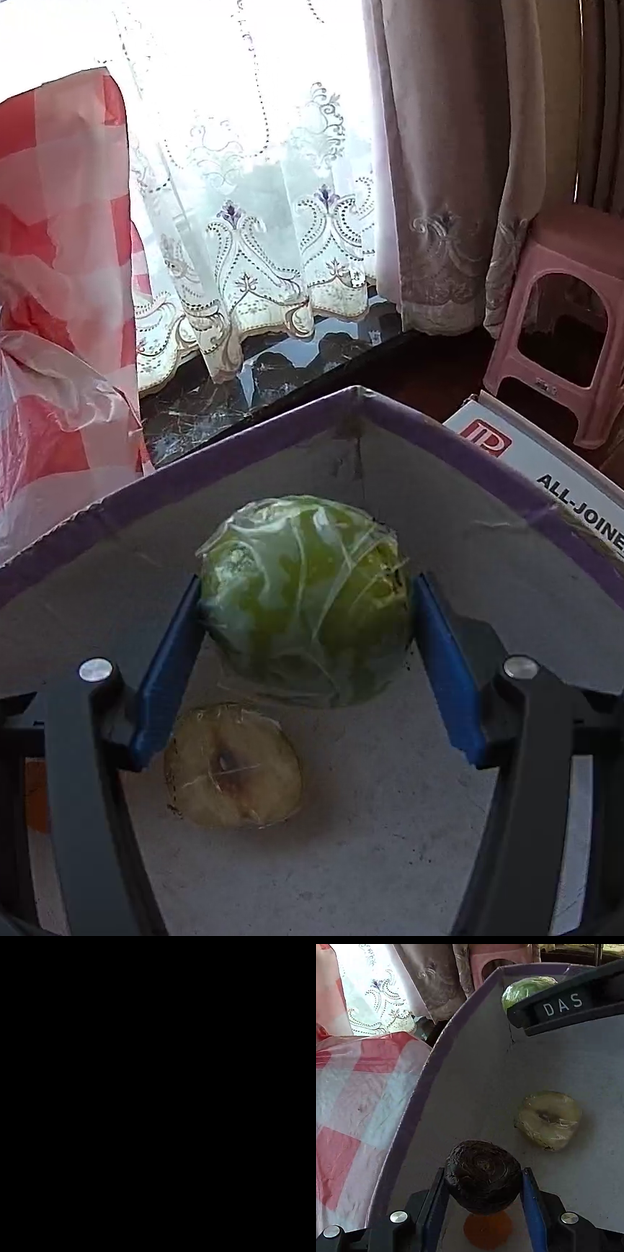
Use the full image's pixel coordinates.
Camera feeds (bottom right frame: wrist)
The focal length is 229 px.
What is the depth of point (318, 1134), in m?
0.158
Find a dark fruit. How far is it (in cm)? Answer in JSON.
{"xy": [481, 1176], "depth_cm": 10.6}
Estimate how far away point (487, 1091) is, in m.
0.255
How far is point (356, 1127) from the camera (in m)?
0.150
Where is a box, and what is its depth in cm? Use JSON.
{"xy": [417, 1094], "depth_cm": 14.9}
